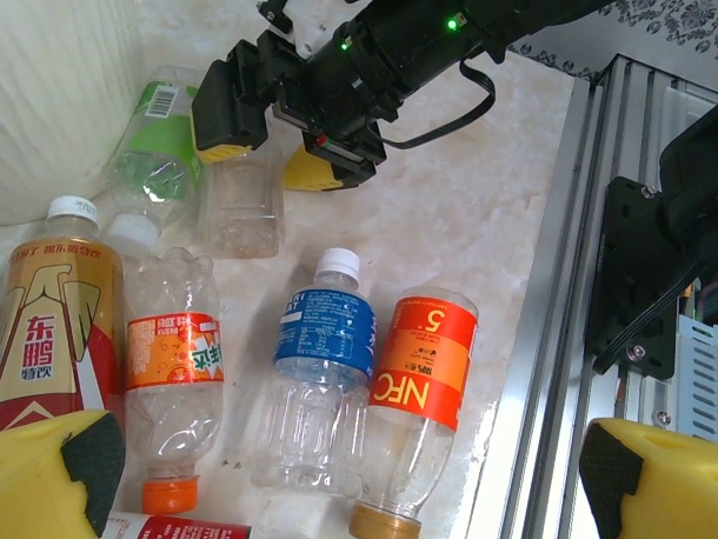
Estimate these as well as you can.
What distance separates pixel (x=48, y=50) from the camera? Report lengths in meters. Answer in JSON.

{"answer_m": 0.255}

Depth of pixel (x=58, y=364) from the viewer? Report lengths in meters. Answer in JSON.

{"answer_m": 0.242}

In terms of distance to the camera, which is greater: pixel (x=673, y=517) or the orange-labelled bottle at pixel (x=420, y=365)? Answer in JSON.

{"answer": "orange-labelled bottle at pixel (x=420, y=365)"}

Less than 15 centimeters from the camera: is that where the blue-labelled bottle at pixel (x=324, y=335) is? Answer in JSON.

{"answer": false}

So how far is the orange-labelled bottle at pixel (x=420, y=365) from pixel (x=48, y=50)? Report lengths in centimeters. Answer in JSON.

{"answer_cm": 28.2}

